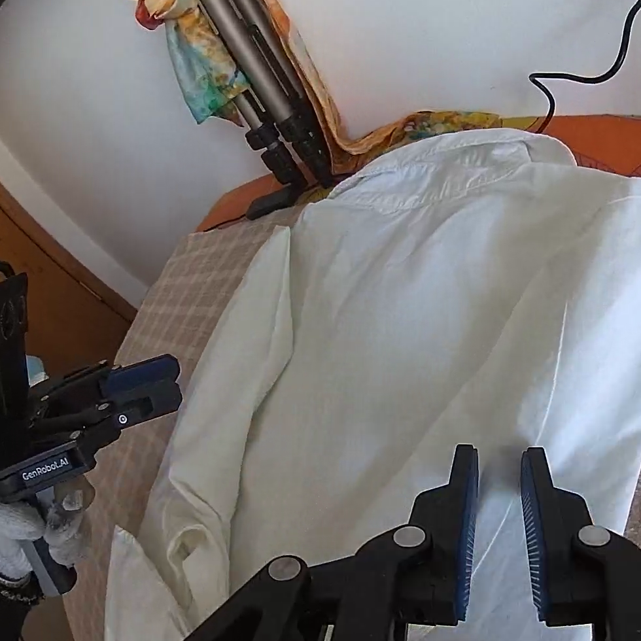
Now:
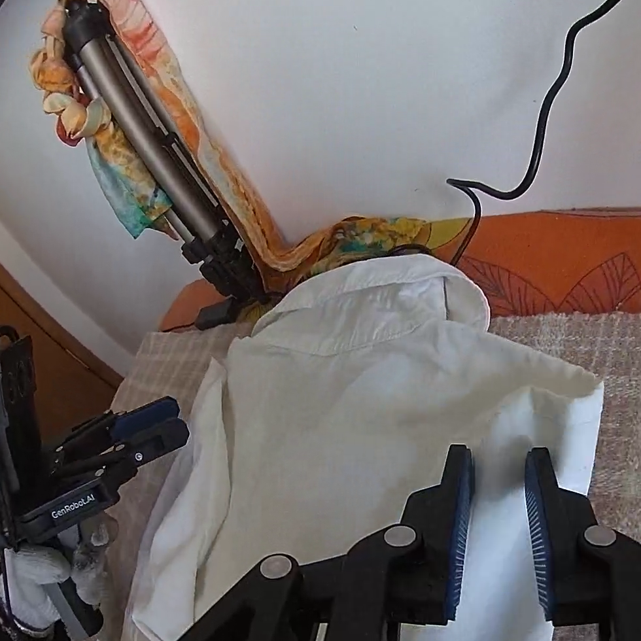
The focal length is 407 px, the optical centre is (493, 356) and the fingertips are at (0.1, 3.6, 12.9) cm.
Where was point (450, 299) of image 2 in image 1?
[537, 159]
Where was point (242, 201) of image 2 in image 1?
[320, 88]
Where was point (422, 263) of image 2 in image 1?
[511, 131]
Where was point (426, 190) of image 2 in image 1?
[502, 88]
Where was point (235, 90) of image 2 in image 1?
out of view
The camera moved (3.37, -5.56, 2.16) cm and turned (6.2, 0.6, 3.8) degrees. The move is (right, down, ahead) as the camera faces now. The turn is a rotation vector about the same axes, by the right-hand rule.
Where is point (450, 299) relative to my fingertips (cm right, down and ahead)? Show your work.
Match in image 1: (537, 159)
Lens distortion: too large to triangulate
Estimated depth: about 17.4 cm
Right of the camera = (x - centre x) * depth / focal length = (450 - 493) * 17.4 / 407 = -1.8 cm
Down from the camera = (y - centre y) * depth / focal length = (299 - 356) * 17.4 / 407 = -2.4 cm
Offset = (right, down, depth) - fingertips = (-1.8, -2.4, 17.4) - (0.1, 3.6, 12.9) = (-1.9, -6.0, 4.5) cm
Between the fingers? no
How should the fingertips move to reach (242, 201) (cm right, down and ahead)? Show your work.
Match in image 1: (320, 88)
Lens distortion: too large to triangulate
Estimated depth: about 23.4 cm
Right of the camera: about -17.9 cm
Down from the camera: about -11.1 cm
Offset = (right, down, depth) - fingertips = (-17.9, -11.1, 23.4) - (0.1, 3.6, 12.9) = (-18.0, -14.7, 10.5) cm
Between the fingers? no
